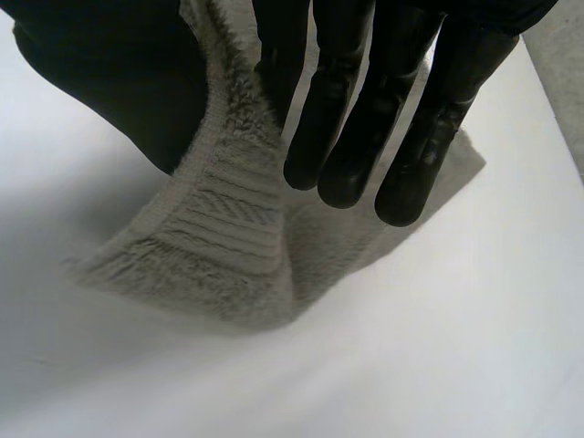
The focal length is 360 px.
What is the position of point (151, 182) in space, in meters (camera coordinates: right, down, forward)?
(-0.078, -0.019, 0.203)

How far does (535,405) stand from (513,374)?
4.1cm

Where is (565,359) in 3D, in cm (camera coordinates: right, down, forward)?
(29.1, 15.1, 37.5)

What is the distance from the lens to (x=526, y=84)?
55.4 cm

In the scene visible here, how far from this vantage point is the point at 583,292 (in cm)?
45.1

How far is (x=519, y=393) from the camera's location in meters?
0.319

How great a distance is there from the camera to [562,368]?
14.43 inches

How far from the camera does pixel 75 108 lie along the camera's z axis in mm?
195

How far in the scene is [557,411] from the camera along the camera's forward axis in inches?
13.61

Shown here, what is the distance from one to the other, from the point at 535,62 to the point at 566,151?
0.156 m

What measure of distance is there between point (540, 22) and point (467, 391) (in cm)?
59.3

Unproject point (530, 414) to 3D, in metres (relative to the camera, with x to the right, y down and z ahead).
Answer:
(0.218, 0.179, 0.321)

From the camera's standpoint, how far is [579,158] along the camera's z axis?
0.567 meters

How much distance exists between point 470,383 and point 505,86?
0.422 meters

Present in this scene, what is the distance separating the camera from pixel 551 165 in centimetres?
52.3

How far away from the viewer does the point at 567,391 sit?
363 mm
